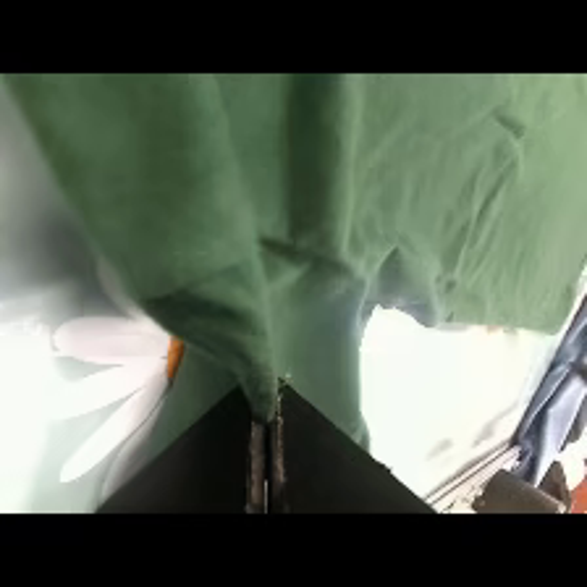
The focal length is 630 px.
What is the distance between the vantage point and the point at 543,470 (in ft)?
2.65

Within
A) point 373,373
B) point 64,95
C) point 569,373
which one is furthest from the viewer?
point 569,373

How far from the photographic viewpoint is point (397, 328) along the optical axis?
0.33m

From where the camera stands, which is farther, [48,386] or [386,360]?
[386,360]

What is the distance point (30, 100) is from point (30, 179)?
17 millimetres

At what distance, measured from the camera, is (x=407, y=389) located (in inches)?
15.28

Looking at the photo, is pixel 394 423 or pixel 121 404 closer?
pixel 121 404

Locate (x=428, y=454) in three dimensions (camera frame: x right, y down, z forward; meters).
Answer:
(0.120, 0.117, 0.489)

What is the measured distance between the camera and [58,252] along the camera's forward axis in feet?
0.49

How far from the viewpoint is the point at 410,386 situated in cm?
39.1

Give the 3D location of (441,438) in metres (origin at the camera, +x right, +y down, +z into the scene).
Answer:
(0.133, 0.107, 0.498)

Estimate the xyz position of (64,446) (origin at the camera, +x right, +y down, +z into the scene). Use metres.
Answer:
(-0.060, 0.041, 0.180)

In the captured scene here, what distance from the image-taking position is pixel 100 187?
0.513ft

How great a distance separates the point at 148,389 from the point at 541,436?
714 millimetres

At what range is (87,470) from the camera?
193mm

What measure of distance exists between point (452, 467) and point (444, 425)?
0.10 meters

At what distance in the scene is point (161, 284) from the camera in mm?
182

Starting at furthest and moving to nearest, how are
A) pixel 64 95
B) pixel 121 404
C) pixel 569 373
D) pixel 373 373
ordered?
1. pixel 569 373
2. pixel 373 373
3. pixel 121 404
4. pixel 64 95

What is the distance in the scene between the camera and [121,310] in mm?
173

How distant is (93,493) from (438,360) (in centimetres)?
26.7

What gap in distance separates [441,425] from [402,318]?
0.596 feet

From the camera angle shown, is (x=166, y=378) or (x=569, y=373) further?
(x=569, y=373)

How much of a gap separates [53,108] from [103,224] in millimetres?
33
